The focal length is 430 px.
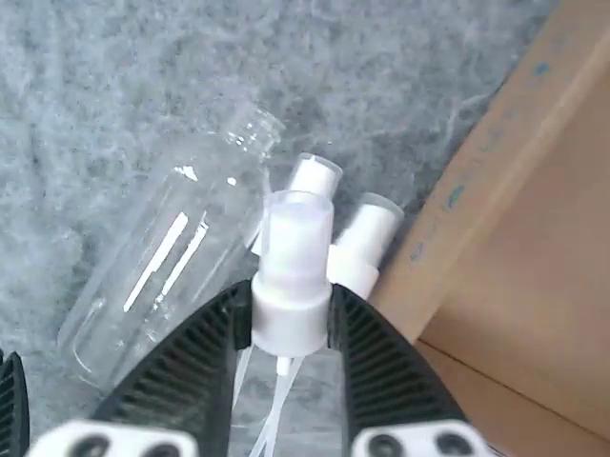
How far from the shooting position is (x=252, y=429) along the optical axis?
0.664 ft

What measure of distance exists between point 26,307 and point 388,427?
0.177 meters

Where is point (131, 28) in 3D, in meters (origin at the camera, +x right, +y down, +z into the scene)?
(-0.068, -0.075, 0.160)

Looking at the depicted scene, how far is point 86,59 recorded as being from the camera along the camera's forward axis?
163 mm

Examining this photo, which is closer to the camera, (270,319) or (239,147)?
(270,319)

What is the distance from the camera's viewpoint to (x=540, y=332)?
18.7cm

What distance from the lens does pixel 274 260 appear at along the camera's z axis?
11.9cm

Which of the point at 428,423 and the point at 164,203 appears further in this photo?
the point at 164,203

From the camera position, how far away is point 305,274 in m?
0.120

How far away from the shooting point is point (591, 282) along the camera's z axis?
0.594ft

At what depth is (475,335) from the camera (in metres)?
0.189

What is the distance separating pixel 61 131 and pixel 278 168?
8.6cm

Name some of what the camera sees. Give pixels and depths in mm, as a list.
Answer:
- uncapped bottle (172, 268): 182 mm

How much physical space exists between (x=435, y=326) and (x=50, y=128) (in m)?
0.178

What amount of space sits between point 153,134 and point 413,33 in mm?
105

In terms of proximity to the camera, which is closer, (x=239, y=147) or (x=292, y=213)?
(x=292, y=213)

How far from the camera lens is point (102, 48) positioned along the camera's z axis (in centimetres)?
16.2

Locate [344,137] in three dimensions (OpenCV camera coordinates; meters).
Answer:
(0.012, -0.036, 0.168)
